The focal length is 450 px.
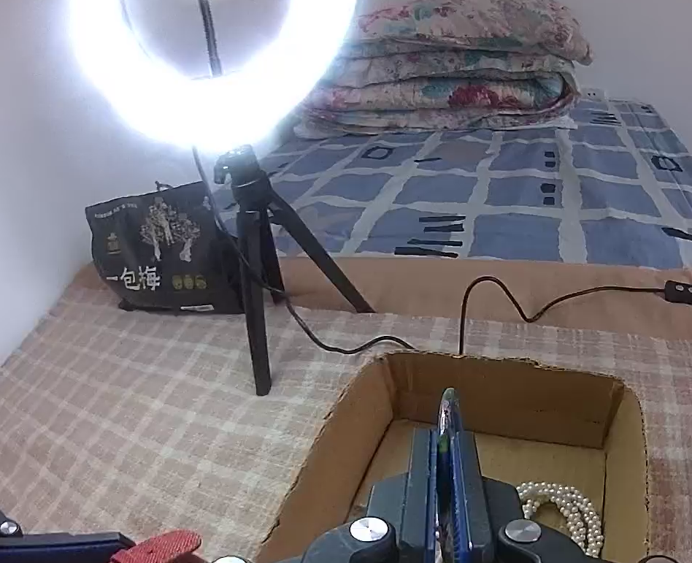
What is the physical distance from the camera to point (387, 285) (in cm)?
46.6

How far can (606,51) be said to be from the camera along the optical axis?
1.089 m

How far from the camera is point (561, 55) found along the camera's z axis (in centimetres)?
77.9

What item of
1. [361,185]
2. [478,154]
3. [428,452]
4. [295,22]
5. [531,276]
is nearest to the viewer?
[428,452]

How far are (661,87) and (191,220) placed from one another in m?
1.388

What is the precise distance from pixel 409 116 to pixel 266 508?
938 mm

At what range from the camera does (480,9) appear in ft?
2.628

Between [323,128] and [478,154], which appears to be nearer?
[478,154]

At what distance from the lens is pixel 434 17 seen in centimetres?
84.5

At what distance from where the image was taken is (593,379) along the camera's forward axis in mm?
231

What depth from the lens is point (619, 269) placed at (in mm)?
403

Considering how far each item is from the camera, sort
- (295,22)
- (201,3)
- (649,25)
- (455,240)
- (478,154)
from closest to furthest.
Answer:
(295,22) < (201,3) < (455,240) < (478,154) < (649,25)

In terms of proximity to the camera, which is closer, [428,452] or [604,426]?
[428,452]

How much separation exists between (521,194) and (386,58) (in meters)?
0.530

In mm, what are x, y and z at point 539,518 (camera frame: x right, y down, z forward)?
(108, 137, 217)

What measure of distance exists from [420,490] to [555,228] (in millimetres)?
520

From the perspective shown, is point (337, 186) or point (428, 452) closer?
point (428, 452)

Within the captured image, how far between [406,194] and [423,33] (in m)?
0.431

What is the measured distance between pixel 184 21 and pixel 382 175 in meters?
0.576

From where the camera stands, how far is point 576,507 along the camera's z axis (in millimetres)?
206

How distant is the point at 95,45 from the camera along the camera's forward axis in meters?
0.301

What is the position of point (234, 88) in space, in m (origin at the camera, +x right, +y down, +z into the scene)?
(-0.082, -0.134, 0.288)

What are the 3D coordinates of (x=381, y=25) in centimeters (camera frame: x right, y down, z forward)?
(5.3, -57.7, 89.8)
